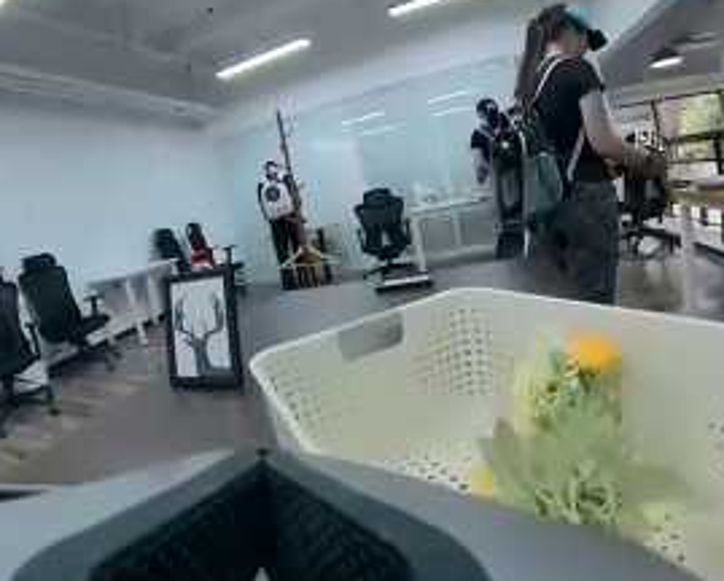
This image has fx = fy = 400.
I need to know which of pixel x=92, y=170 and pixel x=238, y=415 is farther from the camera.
pixel x=92, y=170

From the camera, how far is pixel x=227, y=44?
4.75 m

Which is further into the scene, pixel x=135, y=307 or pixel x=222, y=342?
pixel x=135, y=307

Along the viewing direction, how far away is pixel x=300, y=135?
5.30 m

